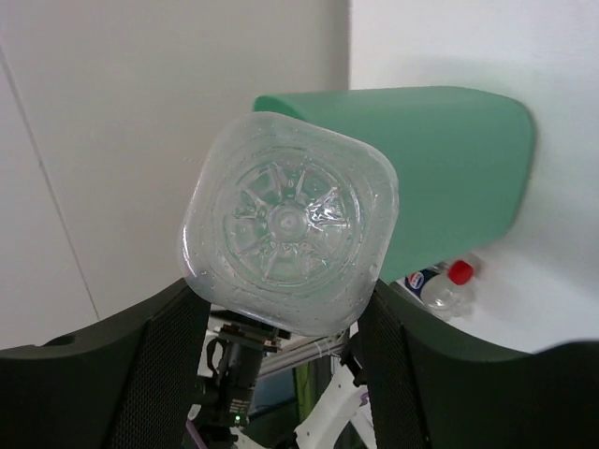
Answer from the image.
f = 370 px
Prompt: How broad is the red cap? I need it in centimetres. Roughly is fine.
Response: Roughly 3cm

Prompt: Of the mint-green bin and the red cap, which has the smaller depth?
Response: The mint-green bin

